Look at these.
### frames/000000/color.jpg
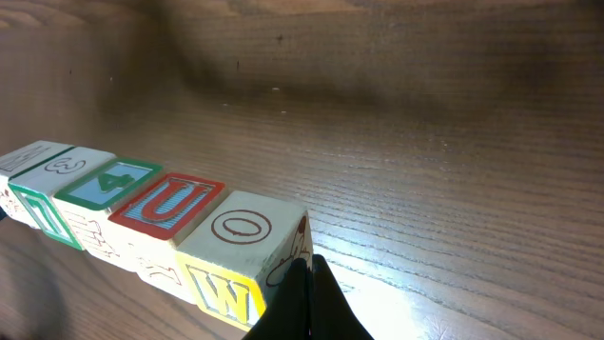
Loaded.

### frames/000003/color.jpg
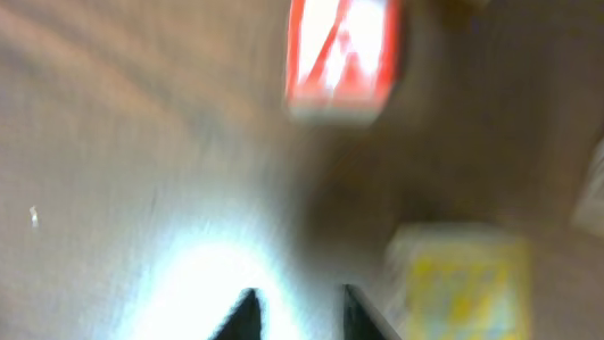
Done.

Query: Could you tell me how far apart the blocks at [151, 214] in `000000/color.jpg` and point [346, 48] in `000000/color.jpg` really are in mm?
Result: Best guess: 155 millimetres.
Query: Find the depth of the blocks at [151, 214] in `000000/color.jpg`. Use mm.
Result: 101 millimetres.
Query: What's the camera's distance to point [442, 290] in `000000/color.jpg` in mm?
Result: Its depth is about 183 millimetres.
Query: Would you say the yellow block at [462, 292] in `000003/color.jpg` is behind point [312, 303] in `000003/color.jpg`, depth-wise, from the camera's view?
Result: no
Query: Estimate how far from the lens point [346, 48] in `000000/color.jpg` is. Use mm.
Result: That's 198 millimetres.
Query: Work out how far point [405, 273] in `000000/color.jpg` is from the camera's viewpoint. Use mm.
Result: I'd estimate 190 millimetres.
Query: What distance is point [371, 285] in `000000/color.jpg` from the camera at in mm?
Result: It's about 198 millimetres away.
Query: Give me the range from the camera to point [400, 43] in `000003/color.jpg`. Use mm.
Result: The depth is 133 millimetres.
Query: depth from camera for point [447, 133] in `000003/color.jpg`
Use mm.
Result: 131 millimetres.
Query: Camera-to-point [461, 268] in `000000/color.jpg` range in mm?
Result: About 178 millimetres from the camera.
